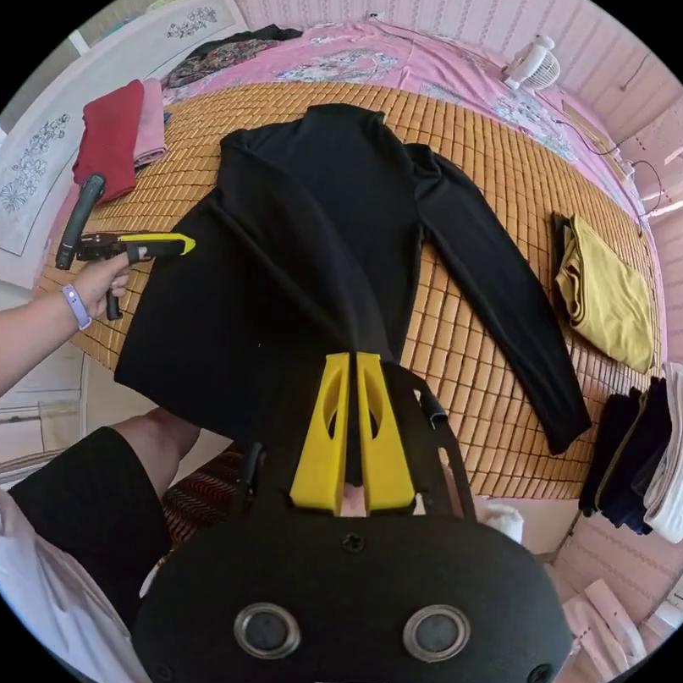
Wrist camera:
Estimate the camera's range to the surface at (423,315). I need it in inches.
Answer:
11.6 in
Estimate the camera's range to the surface at (160,277). I need it in inches.
Answer:
12.3 in
Estimate the camera's range to the surface at (244,415). I need it in inches.
Answer:
11.3 in
Estimate the camera's range to the surface at (413,437). I need it in inches.
Answer:
2.8 in
Estimate the camera's range to the surface at (529,474). I need it in inches.
Answer:
10.1 in
Estimate the camera's range to the surface at (493,361). I need it in inches.
Answer:
11.1 in
